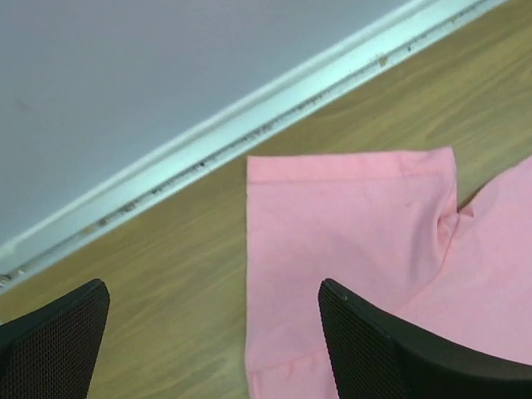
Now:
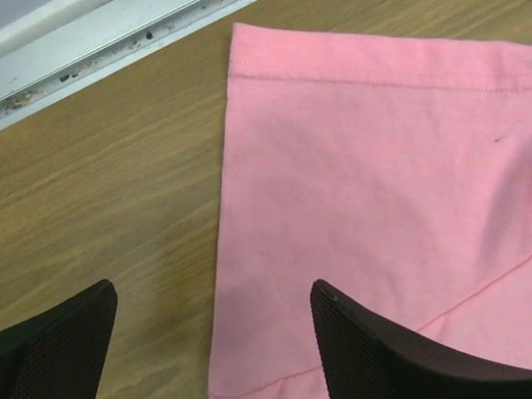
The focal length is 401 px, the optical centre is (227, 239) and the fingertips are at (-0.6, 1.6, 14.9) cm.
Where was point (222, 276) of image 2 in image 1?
[250, 296]
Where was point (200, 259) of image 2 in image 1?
[236, 288]
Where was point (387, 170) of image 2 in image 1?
[343, 228]
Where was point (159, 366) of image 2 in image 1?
[215, 357]
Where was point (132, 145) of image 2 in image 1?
[194, 226]
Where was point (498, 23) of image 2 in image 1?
[398, 141]
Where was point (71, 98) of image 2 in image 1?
[159, 202]
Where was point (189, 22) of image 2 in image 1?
[225, 155]
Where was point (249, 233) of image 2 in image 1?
[264, 270]
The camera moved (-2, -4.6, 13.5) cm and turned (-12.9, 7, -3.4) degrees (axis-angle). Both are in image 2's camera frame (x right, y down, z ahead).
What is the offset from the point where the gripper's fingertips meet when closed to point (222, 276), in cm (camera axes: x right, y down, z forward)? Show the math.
In image 1: (250, 296)
Lens distortion: small
With the camera's turn undone = (250, 296) rotated by (12.9, -7, 3.4) degrees = (200, 205)
Parallax in y = 205 - 276 = -71 px
Pixels from centre = 205 - 239 = -34 px
Depth = (focal length * move down - pixels from centre * move ahead) / parallax = (401 * (-4.6) - (-34) * 13.5) / (-71) = (-1844.6 - (-459)) / (-71) = -1385.6 / (-71) = 19.5 cm
Right of the camera = (x - centre x) * depth / focal length = (222 - 227) * 19.5 / 401 = -0.2 cm
Down from the camera = (y - centre y) * depth / focal length = (276 - 239) * 19.5 / 401 = 1.8 cm
Offset = (right, down, depth) - fingertips = (-0.2, 1.8, 19.5) - (-0.6, 1.6, 14.9) = (0.4, 0.2, 4.6) cm
Would the fingertips close on that exact spot? no
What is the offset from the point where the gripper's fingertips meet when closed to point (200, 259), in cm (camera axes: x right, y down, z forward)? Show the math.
In image 1: (236, 288)
Lens distortion: small
With the camera's turn undone = (236, 288) rotated by (12.9, -7, 3.4) degrees = (186, 196)
Parallax in y = 196 - 259 = -63 px
Pixels from centre = 196 - 239 = -43 px
Depth = (focal length * move down - pixels from centre * move ahead) / parallax = (401 * (-4.6) - (-43) * 13.5) / (-63) = (-1844.6 - (-580.5)) / (-63) = -1264.1 / (-63) = 20.1 cm
Right of the camera = (x - centre x) * depth / focal length = (200 - 227) * 20.1 / 401 = -1.4 cm
Down from the camera = (y - centre y) * depth / focal length = (259 - 239) * 20.1 / 401 = 1.0 cm
Offset = (right, down, depth) - fingertips = (-1.4, 1.0, 20.1) - (-0.6, 1.6, 14.9) = (-0.8, -0.6, 5.2) cm
Would the fingertips close on that exact spot? no
